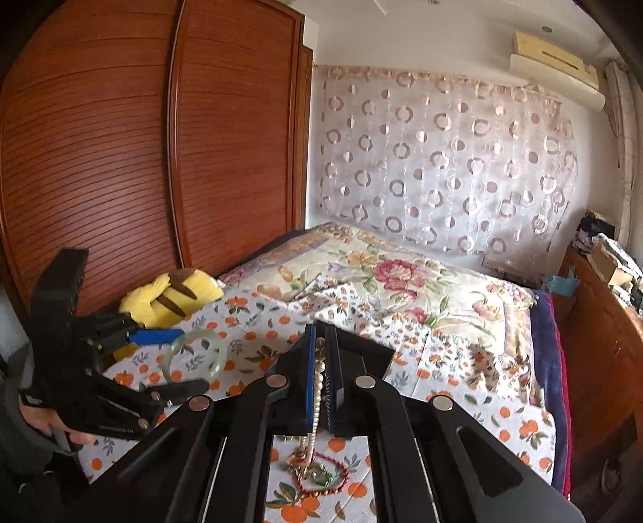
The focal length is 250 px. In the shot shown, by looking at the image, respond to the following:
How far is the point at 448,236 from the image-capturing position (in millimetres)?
1855

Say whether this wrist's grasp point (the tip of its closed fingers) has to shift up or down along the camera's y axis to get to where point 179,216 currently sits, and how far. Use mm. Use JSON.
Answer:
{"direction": "up", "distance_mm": 245}

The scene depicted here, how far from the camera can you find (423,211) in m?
1.89

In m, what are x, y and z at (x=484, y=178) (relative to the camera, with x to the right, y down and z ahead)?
(1.260, -0.717, 1.505)

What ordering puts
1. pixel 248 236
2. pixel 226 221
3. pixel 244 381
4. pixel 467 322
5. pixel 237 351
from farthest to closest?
1. pixel 248 236
2. pixel 226 221
3. pixel 467 322
4. pixel 237 351
5. pixel 244 381

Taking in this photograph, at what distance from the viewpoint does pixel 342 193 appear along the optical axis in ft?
7.28

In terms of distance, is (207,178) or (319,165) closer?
(207,178)

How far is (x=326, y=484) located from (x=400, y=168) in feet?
6.82

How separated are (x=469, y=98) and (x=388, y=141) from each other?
2.658ft

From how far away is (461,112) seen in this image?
136.6 cm

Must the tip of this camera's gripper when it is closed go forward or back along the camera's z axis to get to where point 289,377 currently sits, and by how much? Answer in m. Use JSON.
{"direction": "back", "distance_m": 0.047}

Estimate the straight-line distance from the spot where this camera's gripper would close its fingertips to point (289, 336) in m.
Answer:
0.30

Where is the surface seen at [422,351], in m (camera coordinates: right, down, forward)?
(0.326, 0.256, 0.718)

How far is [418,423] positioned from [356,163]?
2.22m

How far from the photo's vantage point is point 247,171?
41.34 inches

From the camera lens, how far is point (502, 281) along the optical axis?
1.10m

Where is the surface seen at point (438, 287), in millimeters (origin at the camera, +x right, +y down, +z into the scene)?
(546, 74, 1057)

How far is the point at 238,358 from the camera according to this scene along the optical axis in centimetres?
36.1

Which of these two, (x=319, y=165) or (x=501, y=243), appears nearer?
(x=501, y=243)

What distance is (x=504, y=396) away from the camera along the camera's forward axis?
516 millimetres

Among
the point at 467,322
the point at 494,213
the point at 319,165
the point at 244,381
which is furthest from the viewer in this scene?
the point at 319,165

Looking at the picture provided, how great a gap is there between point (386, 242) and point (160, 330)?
1411mm

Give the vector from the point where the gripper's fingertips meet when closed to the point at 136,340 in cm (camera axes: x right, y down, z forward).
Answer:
(-18.2, 3.1, 5.7)

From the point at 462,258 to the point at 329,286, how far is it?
1.43 m

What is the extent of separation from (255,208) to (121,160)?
2.314 feet

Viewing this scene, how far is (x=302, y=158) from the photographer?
2.14 m

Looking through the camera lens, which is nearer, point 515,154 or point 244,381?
point 244,381
